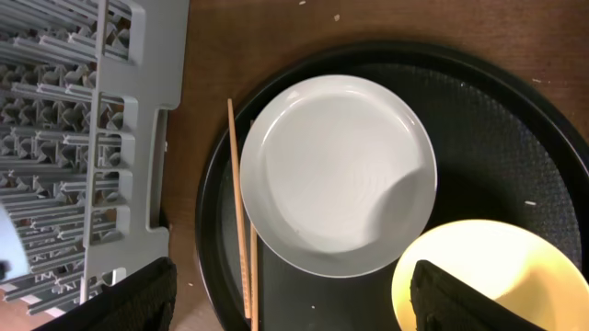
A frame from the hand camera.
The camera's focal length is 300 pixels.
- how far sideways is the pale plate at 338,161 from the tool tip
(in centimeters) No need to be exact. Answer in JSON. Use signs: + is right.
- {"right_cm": 4}
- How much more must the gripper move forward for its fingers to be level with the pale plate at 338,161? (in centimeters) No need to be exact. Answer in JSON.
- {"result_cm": 19}
